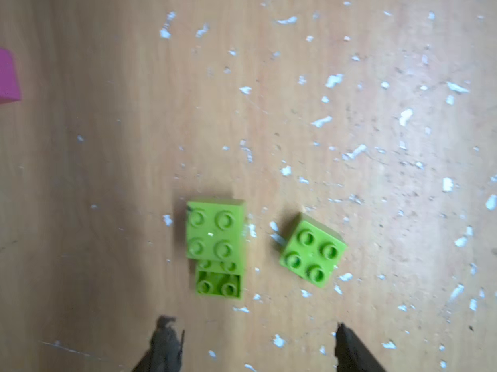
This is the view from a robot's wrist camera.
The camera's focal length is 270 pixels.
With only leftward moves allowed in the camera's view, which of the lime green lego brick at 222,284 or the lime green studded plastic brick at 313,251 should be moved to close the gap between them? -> The lime green studded plastic brick.
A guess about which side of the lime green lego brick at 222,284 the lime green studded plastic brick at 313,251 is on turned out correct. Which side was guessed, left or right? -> Right.
